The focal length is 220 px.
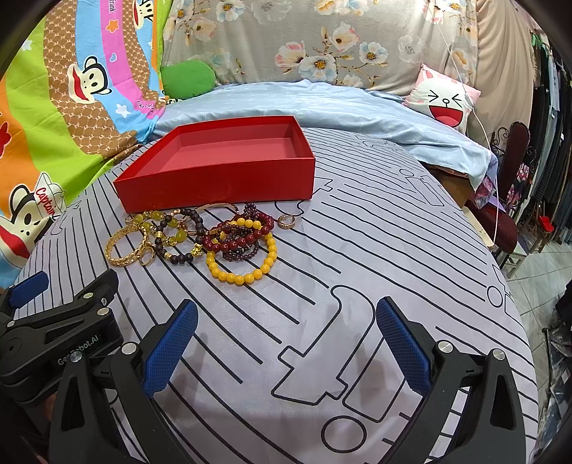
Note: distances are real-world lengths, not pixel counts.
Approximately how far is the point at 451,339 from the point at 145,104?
0.971m

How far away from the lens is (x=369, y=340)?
0.429 ft

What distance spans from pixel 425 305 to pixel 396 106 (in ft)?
3.536

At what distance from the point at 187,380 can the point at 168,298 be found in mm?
69

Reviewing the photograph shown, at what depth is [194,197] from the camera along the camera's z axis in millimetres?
230

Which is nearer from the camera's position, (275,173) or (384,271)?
(384,271)

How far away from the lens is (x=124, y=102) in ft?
1.516

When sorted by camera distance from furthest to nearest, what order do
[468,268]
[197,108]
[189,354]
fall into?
1. [197,108]
2. [468,268]
3. [189,354]

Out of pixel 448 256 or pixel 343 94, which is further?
pixel 343 94

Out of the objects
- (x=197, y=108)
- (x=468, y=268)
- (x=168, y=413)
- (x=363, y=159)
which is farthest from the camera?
(x=197, y=108)

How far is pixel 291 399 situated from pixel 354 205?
0.671ft

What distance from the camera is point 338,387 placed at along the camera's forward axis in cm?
10.9

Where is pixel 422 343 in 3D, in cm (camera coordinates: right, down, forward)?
(5.3, 4.0, 6.8)

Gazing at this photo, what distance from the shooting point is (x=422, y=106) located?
83.2 cm

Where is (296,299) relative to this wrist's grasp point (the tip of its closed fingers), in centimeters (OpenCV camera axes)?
(0.5, 0.7, 2.8)

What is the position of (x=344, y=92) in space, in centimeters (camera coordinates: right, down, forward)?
(29.8, -76.6, 93.4)

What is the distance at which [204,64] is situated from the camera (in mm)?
935

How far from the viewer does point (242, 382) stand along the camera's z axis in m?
0.112

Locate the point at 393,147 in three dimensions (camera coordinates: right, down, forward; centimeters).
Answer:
(23.8, -20.7, 42.6)

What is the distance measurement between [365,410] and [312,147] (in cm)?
39.3

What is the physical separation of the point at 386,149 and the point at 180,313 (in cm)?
46.0

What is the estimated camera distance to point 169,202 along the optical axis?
0.756ft

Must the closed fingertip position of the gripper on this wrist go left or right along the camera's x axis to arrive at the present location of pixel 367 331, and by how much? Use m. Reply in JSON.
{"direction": "right", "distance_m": 0.054}

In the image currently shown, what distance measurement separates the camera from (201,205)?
0.784 feet

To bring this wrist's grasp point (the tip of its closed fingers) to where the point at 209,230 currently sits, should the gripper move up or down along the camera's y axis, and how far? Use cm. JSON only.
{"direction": "up", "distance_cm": 4.5}

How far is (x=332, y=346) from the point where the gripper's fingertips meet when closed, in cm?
4.3

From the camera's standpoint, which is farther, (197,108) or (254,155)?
(197,108)
